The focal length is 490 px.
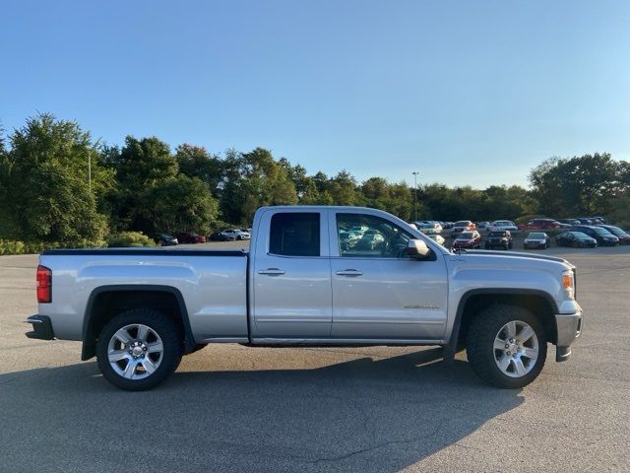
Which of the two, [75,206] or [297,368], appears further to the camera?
[75,206]

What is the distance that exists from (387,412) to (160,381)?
7.99ft

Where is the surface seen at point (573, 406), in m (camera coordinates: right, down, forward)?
(2.48, 1.63, 4.71)

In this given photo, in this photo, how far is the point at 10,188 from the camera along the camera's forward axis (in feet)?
135

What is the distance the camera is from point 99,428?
4328 millimetres

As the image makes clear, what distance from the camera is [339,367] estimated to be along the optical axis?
20.2 ft

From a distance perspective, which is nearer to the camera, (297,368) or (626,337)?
(297,368)

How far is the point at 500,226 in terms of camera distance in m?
60.2

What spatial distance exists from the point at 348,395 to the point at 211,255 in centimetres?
207

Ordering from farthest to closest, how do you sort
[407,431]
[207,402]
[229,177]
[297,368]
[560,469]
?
1. [229,177]
2. [297,368]
3. [207,402]
4. [407,431]
5. [560,469]

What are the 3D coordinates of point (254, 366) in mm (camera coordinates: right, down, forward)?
(-767, 1639, 6227)

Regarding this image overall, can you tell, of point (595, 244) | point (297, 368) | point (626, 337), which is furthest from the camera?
point (595, 244)

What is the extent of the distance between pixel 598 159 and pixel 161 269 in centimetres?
8619

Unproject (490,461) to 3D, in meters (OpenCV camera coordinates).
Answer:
(1.30, 1.67, 3.64)

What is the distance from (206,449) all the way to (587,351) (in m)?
5.45

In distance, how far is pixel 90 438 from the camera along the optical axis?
411 cm

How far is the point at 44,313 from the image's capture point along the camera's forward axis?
5.30 meters

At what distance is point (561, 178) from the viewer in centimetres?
7906

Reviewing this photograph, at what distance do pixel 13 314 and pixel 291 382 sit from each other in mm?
7413

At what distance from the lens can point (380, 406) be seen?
477 centimetres

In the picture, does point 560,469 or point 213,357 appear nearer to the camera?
point 560,469

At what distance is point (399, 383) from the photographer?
5441 mm

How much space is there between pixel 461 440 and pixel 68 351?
5655mm
